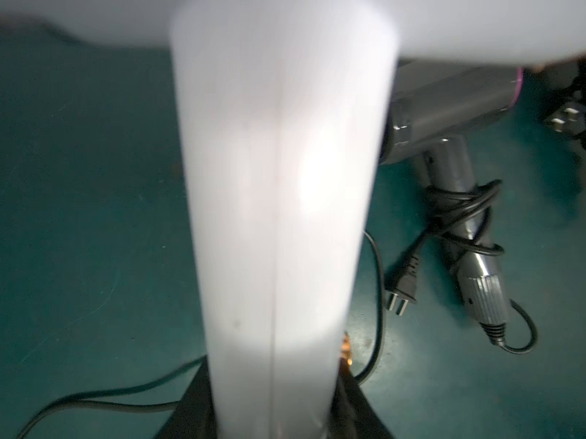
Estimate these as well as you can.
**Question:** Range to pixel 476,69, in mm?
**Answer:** 193 millimetres

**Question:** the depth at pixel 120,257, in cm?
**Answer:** 20.7 centimetres

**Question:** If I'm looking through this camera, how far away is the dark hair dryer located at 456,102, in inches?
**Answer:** 7.5 inches

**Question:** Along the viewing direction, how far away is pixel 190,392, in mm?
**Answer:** 68 millimetres

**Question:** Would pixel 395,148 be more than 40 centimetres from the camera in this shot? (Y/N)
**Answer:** N

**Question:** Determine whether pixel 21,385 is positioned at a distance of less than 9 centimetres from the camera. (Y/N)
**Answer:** N

